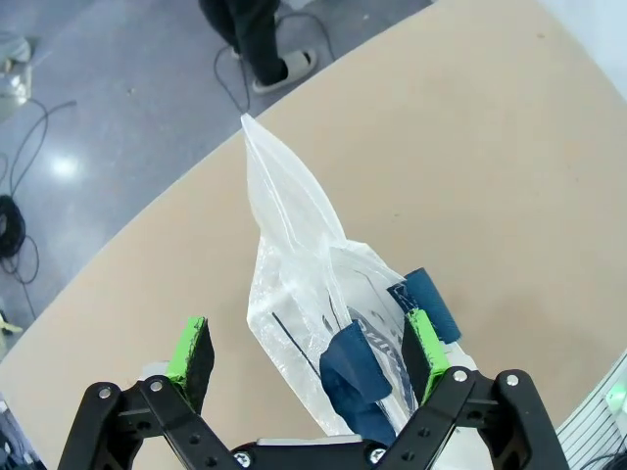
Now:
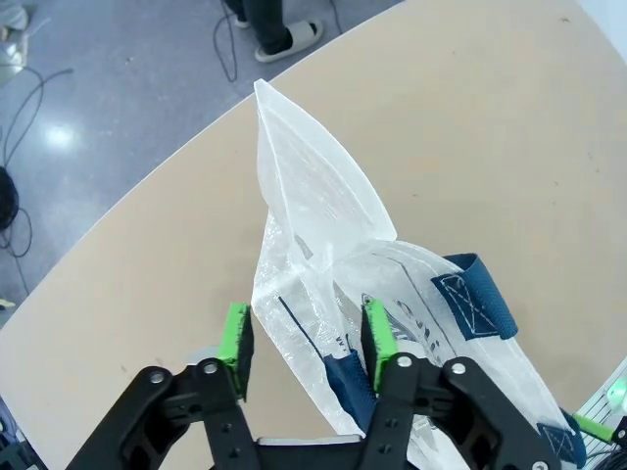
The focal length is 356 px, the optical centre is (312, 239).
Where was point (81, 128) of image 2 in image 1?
[86, 159]
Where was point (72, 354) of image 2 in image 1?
[82, 369]
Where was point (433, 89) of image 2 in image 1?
[411, 114]
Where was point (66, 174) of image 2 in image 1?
[71, 203]
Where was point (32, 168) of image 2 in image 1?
[38, 197]
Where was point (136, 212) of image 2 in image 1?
[142, 236]
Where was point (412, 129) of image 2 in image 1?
[392, 152]
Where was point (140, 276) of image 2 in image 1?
[146, 294]
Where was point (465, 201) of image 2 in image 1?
[444, 216]
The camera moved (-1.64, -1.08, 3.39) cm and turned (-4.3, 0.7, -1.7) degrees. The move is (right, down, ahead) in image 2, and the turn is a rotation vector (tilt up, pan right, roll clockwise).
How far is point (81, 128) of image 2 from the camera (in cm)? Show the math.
Same point in image 1: (86, 159)
Lens distortion: too large to triangulate
Depth by eye ≈ 135.2 cm
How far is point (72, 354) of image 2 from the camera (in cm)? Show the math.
Same point in image 1: (82, 369)
Lens distortion: too large to triangulate
Depth by eye ≈ 39.2 cm
